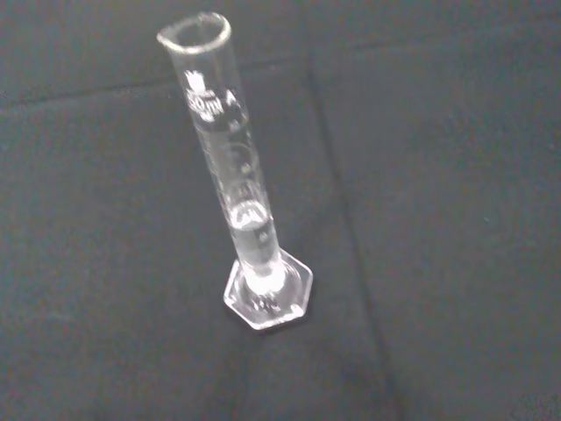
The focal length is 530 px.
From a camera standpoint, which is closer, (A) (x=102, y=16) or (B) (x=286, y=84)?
(B) (x=286, y=84)

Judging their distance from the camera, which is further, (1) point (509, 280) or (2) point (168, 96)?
(2) point (168, 96)

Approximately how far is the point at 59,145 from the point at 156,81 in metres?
0.116

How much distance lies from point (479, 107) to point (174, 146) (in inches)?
10.50

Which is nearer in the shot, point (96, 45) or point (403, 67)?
point (403, 67)

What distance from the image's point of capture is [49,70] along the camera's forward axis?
578 mm

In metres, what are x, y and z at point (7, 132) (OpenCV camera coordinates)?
(-0.264, -0.076, 0.518)

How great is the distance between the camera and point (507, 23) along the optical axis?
21.11 inches

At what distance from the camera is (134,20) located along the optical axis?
624 millimetres

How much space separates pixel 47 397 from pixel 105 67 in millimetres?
357

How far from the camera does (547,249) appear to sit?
36.6cm

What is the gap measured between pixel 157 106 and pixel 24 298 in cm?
21.7

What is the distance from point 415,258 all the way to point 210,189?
0.566ft

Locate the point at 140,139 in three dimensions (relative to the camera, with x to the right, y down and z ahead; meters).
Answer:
(-0.129, -0.065, 0.488)

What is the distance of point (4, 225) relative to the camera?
440 millimetres

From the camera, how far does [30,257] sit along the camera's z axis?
0.415 m

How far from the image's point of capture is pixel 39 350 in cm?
36.2

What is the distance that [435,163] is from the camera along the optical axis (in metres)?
0.427

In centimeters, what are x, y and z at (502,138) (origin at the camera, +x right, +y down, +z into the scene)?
(17.8, -5.9, 43.7)

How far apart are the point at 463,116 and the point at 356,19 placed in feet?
0.604

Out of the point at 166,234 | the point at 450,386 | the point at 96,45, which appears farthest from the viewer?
the point at 96,45

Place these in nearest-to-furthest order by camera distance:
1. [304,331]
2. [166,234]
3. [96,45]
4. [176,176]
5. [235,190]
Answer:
[235,190]
[304,331]
[166,234]
[176,176]
[96,45]

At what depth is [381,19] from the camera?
56.6cm
